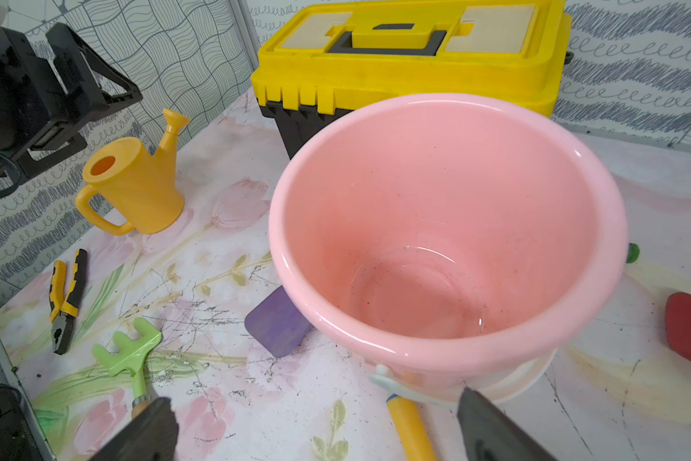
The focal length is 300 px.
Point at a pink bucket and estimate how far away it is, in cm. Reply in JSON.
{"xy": [450, 241], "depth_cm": 33.8}
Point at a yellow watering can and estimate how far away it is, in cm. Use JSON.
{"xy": [130, 175], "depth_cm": 44.5}
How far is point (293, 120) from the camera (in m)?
0.43
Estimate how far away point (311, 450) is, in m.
0.29
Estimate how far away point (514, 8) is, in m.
0.33
